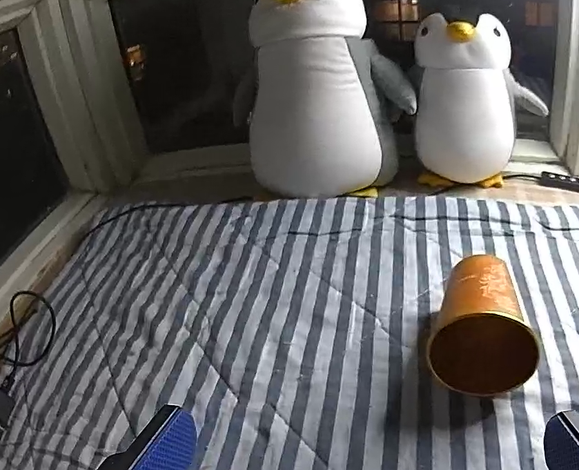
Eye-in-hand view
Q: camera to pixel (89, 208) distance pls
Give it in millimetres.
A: about 664 mm
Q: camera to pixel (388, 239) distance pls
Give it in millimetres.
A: about 413 mm
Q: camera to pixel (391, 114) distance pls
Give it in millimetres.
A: about 485 mm
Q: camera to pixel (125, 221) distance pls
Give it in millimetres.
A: about 553 mm
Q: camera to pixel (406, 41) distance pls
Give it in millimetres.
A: about 497 mm
